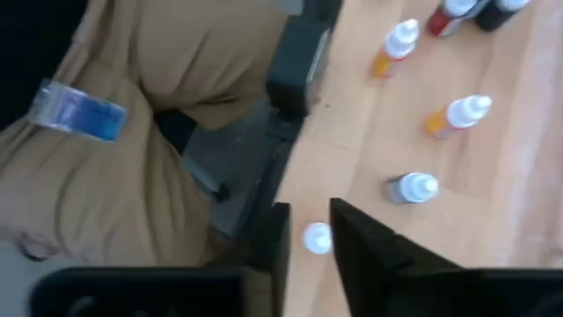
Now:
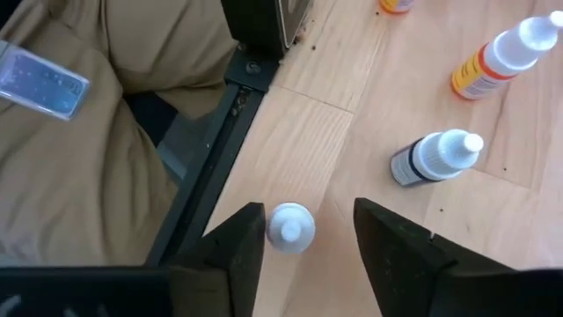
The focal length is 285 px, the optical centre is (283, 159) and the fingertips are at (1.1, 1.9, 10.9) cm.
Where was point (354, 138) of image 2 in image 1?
[360, 170]
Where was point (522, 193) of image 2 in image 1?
[477, 203]
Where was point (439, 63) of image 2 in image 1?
[418, 111]
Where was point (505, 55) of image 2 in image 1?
[457, 118]
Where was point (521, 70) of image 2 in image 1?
[469, 125]
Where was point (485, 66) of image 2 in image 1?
[446, 122]
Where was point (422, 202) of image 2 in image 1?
[408, 214]
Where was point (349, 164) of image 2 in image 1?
[358, 188]
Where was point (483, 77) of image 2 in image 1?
[446, 127]
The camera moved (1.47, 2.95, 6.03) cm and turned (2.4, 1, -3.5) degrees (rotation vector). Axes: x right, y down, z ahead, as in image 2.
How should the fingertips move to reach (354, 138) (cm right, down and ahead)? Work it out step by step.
In image 1: (360, 170)
Lens distortion: small
Without the rotation = (360, 170) rotated by (-2.4, -1, 3.5) degrees = (354, 186)
Shift in y = 186 - 138 = 48 px
Pixels from centre = 186 - 159 = 27 px
Depth = (focal length × move down - pixels from centre × move ahead) / shift = (285 × 2.95 - 27 × 6.03) / 48 = (840.75 - 162.81) / 48 = 677.94 / 48 = 14.1 cm
Right of the camera = (x - centre x) × depth / focal length = (354 - 283) × 14.1 / 285 = 3.5 cm
Down from the camera = (y - centre y) × depth / focal length = (138 - 159) × 14.1 / 285 = -1.0 cm
From the fingertips = (right, down, depth) - fingertips = (3.5, -1.0, 14.1) - (1.1, 1.9, 10.9) = (2.4, -2.9, 3.2) cm
Would the fingertips close on that exact spot? no
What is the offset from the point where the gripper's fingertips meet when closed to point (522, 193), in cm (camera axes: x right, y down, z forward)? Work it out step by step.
In image 1: (477, 203)
Lens distortion: small
Without the rotation = (477, 203) rotated by (-2.4, -1, 3.5) degrees = (468, 226)
Shift in x = 468 - 522 = -54 px
Pixels from centre = 468 - 283 = 185 px
Depth = (focal length × move right - pixels from centre × move ahead) / shift = (285 × 1.47 - 185 × 6.03) / (-54) = (418.95 - 1115.55) / (-54) = -696.6 / (-54) = 12.9 cm
Right of the camera = (x - centre x) × depth / focal length = (522 - 283) × 12.9 / 285 = 10.8 cm
Down from the camera = (y - centre y) × depth / focal length = (193 - 159) × 12.9 / 285 = 1.5 cm
From the fingertips = (right, down, depth) - fingertips = (10.8, 1.5, 12.9) - (1.1, 1.9, 10.9) = (9.7, -0.4, 2.0) cm
Would the fingertips close on that exact spot? no
